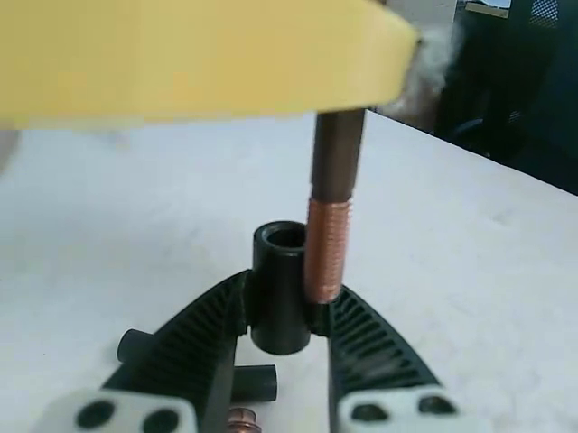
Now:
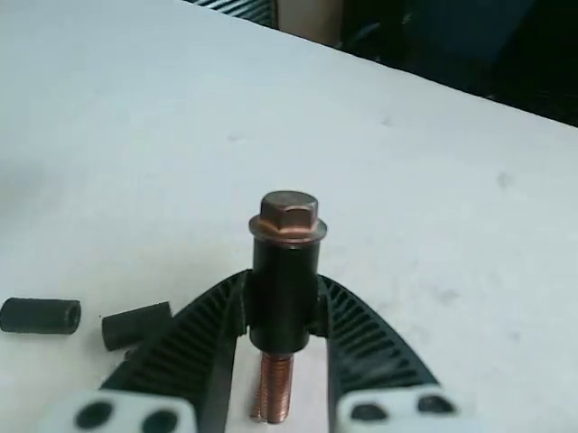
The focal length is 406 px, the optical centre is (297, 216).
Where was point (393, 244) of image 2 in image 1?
[507, 335]
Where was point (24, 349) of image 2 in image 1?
hidden
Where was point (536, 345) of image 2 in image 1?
out of view
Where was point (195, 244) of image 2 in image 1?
hidden
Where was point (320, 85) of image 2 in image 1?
[429, 158]
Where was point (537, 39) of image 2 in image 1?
out of view
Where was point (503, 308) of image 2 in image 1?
out of view
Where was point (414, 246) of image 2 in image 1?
[532, 342]
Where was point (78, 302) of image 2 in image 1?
hidden
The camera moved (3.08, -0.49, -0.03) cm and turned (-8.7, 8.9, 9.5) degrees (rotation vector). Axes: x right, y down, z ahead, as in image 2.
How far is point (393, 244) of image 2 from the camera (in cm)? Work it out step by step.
Match in image 1: (507, 335)
Lens distortion: small
Corrected for the turn = (507, 335) rotated by (8.7, -8.9, -9.5) degrees = (439, 237)
Parallax in x = 439 - 393 = 46 px
Pixels from centre = 439 - 297 = 142 px
Depth = (focal length · move right - pixels from centre · move ahead) / parallax = (406 · 3.08 - 142 · (-0.03)) / 46 = (1250.48 - (-4.26)) / 46 = 1254.74 / 46 = 27.3 cm
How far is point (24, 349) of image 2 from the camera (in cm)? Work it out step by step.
Match in image 1: hidden, so can't triangulate
Estimated depth ≈ 21.5 cm
